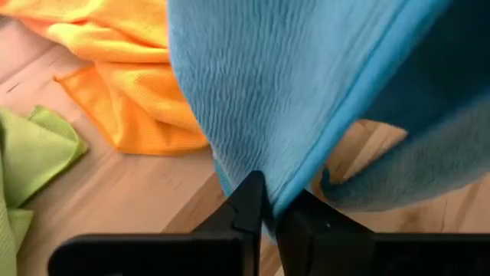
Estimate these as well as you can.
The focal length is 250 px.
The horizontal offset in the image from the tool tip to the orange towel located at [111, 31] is thirteen centimetres left.
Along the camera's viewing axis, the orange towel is twenty-two centimetres out.
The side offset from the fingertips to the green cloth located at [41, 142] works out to nineteen centimetres left.
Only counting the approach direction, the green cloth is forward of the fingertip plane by ten centimetres.
